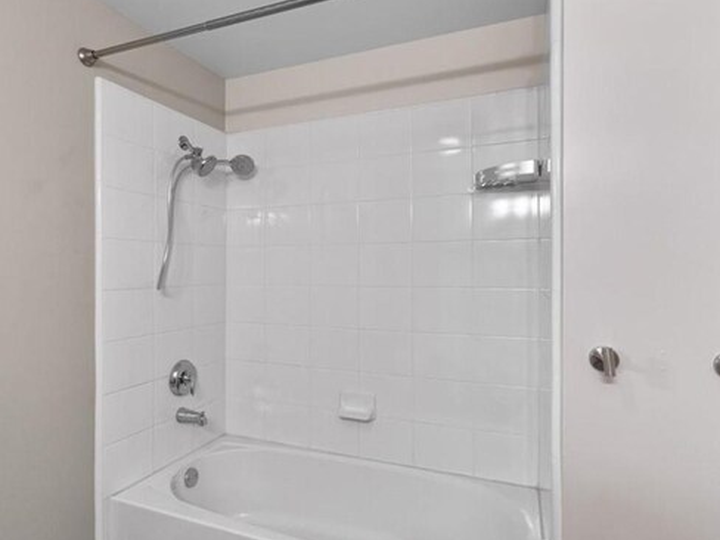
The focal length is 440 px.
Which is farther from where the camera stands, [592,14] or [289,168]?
[289,168]

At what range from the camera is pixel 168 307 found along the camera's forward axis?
1825 millimetres

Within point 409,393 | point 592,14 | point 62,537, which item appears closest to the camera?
point 592,14

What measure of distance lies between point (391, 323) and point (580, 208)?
1063 millimetres

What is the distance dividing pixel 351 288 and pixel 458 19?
116cm

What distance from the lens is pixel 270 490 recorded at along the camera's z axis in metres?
2.01

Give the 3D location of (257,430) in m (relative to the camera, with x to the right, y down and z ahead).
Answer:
(-0.52, 0.81, 2.16)

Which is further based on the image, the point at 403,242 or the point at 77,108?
the point at 403,242

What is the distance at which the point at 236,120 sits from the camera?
2.24 m

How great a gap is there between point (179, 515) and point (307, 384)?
2.61 ft

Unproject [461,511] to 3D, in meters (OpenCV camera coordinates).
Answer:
(0.39, 0.96, 1.77)

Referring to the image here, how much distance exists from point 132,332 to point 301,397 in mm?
842

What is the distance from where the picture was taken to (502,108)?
1837 mm

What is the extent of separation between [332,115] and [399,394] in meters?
1.30

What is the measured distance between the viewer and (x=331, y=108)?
208 cm

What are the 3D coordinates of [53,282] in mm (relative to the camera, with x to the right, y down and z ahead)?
(-1016, 42, 1373)

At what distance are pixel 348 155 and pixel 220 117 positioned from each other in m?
0.74

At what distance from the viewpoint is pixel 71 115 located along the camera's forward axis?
1444mm

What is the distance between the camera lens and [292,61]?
210 centimetres

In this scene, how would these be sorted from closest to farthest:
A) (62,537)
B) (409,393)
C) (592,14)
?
(592,14)
(62,537)
(409,393)

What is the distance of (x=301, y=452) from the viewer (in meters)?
2.03

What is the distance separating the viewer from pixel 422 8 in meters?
1.72

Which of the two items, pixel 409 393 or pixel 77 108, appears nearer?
pixel 77 108
